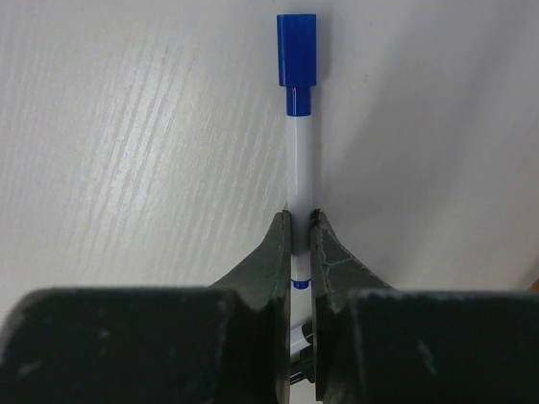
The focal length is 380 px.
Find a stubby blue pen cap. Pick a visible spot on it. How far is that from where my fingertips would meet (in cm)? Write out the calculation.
Where the fingertips would meet: at (302, 217), depth ≈ 14.9 cm
Stubby blue pen cap: at (295, 27), depth ≈ 12.3 cm
Forward = object depth - fingertip depth = 12.3 - 14.9 = -2.6 cm
Right of the fingertips ≈ -0.2 cm
Down from the fingertips ≈ -6.5 cm
Straight-line distance = sqrt(forward^2 + right^2 + down^2) = sqrt((-2.6)^2 + (-0.2)^2 + (-6.5)^2) = 7.0 cm
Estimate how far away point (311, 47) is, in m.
0.125
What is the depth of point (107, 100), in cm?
14.0
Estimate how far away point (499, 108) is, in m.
0.140
